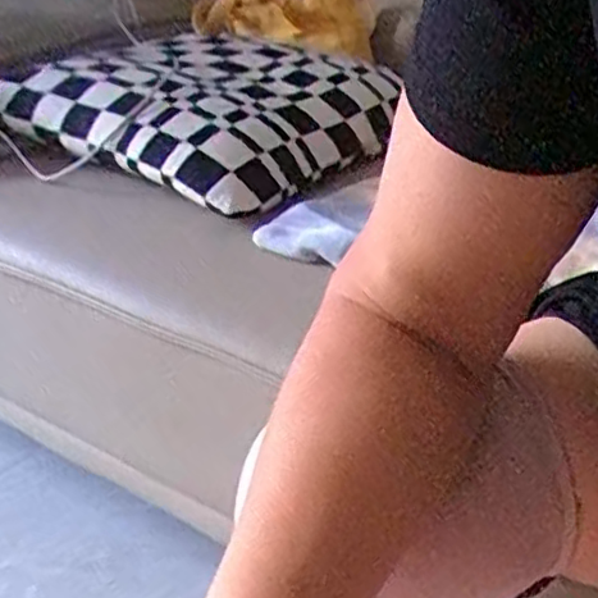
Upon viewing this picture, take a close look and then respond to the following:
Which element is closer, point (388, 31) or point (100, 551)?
point (100, 551)

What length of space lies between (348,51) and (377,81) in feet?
0.316

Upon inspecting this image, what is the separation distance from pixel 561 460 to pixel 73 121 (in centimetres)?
65.4

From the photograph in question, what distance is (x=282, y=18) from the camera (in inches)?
43.13

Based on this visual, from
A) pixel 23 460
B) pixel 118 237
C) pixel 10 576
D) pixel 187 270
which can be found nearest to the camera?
pixel 187 270

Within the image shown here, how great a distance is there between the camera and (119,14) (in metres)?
1.057

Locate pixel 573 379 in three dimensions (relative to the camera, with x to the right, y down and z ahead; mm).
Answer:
(142, 42, 390)

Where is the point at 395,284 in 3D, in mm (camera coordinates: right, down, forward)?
(41, -6, 326)

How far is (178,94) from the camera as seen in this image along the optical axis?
2.750ft

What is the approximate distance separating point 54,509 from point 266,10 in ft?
2.430

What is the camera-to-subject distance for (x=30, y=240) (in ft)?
2.602

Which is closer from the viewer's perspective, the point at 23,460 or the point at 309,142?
the point at 309,142

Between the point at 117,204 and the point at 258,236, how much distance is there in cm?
19.2

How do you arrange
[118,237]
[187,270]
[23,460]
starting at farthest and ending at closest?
[23,460], [118,237], [187,270]

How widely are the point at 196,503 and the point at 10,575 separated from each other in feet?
0.946

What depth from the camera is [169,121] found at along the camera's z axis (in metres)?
0.798

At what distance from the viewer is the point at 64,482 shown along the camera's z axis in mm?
1016

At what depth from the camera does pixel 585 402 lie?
1.295 ft

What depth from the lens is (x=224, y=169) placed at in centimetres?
75.9

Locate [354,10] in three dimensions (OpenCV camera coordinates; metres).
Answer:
(0.079, -0.409, 1.115)

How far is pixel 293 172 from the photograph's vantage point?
803mm

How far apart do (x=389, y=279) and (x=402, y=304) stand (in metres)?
0.013

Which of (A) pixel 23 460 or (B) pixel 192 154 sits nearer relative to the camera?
(B) pixel 192 154
